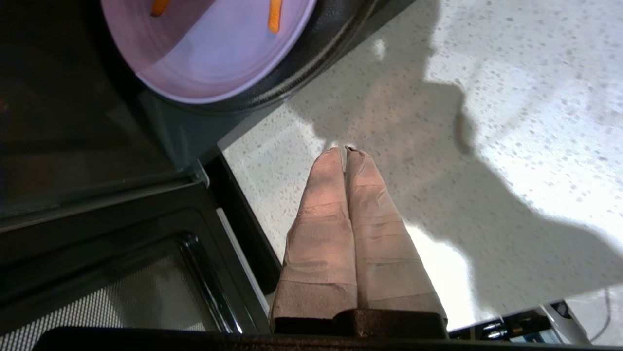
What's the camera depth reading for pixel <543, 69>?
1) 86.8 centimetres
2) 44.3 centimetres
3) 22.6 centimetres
3
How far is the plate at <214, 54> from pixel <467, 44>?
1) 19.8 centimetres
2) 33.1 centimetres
1
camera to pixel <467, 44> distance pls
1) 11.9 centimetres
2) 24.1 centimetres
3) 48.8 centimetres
2
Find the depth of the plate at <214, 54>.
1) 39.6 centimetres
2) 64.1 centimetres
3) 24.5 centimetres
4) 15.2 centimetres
3
